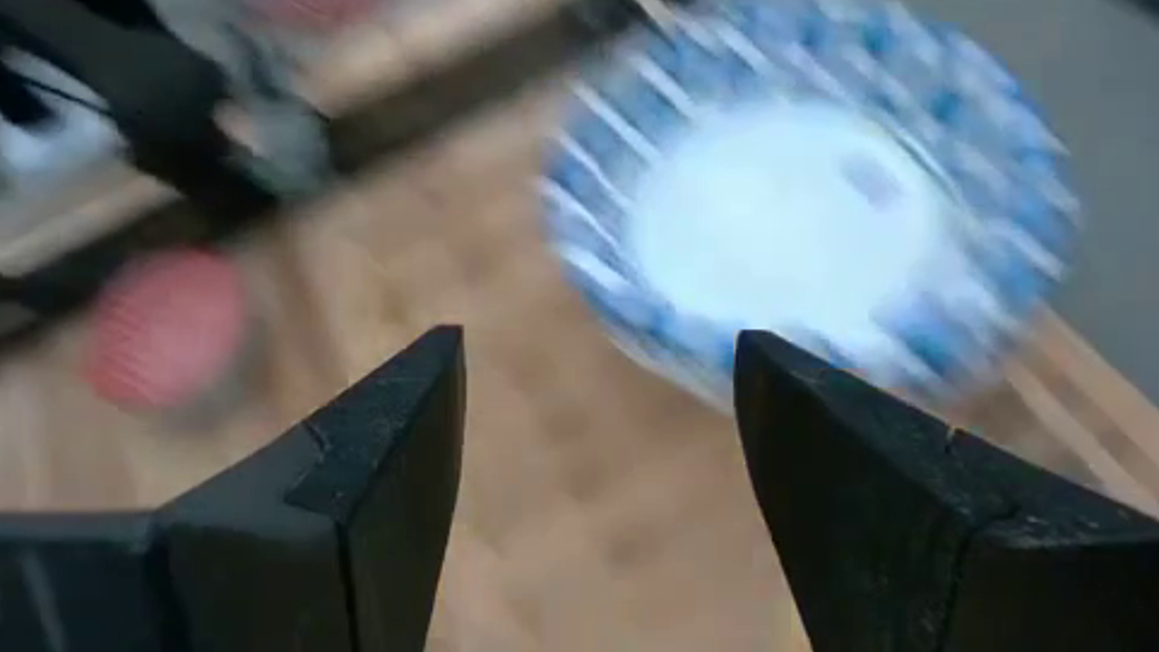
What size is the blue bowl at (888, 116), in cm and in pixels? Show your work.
Real size ~ 19.5 cm
Edge pixels: (579, 89), (1032, 316)
Apparent size = sqrt((1032 - 579)**2 + (316 - 89)**2) = 507 px
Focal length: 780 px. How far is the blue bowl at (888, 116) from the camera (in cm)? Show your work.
Depth = focal length * real size / apparent size = 780 * 19.5 / 507 = 30.0 cm
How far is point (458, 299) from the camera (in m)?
0.584
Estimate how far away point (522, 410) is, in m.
0.524
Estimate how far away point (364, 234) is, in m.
0.639
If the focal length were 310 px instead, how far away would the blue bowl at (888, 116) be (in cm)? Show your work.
Depth = focal length * real size / apparent size = 310 * 19.5 / 507 = 11.9 cm
